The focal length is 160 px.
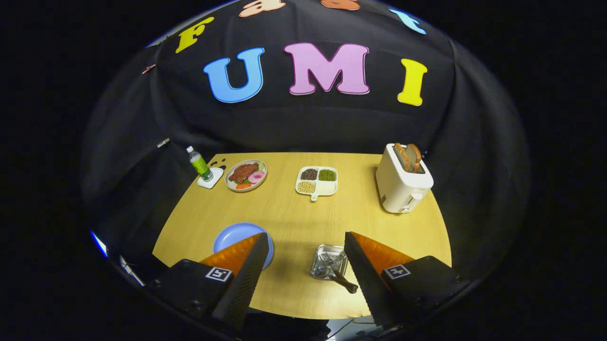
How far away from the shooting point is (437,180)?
723 millimetres

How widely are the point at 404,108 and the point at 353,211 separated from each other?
61.2 cm

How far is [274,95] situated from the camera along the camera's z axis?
619 mm

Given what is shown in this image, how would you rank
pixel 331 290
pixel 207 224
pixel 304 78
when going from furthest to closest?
pixel 304 78, pixel 207 224, pixel 331 290

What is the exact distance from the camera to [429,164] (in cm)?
79.6

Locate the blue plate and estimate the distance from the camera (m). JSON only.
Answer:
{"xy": [233, 235], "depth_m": 0.443}

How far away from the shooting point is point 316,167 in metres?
0.677

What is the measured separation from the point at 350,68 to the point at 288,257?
0.827m

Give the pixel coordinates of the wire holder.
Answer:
(322, 265)

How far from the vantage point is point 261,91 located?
601 mm

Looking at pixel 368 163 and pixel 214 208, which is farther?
pixel 368 163

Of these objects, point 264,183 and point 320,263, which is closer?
point 320,263

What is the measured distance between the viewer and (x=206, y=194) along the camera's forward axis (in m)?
0.628

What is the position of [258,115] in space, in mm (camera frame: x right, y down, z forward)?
(-250, -357, 709)

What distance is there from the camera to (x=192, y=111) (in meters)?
0.680

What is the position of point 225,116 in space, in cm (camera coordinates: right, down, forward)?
(-45.9, -38.4, 71.9)

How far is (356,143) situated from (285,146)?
1.278ft

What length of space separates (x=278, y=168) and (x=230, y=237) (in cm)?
42.0

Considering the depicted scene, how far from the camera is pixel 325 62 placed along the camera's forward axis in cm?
47.4
